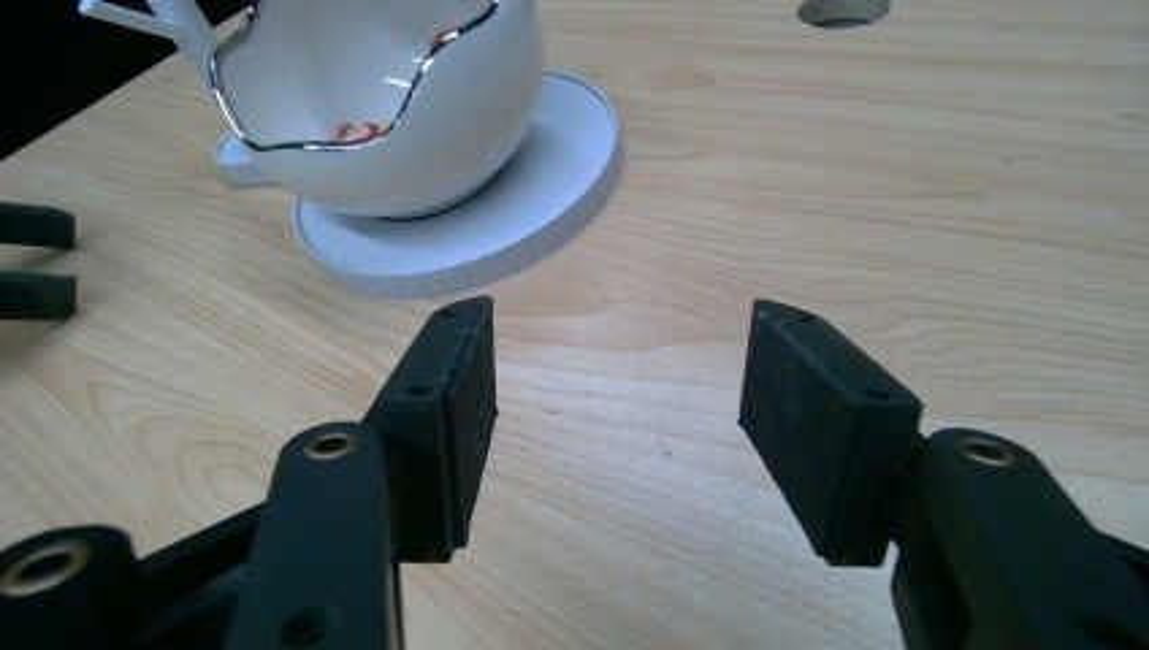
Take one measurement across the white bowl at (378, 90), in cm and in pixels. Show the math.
Physical size: about 12.3 cm
Opposite edges: (223, 109), (532, 109)
Apparent size = 532 - 223 = 309 px
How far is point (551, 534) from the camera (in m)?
0.18
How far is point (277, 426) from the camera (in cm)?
22.6
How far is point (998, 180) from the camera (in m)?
0.23
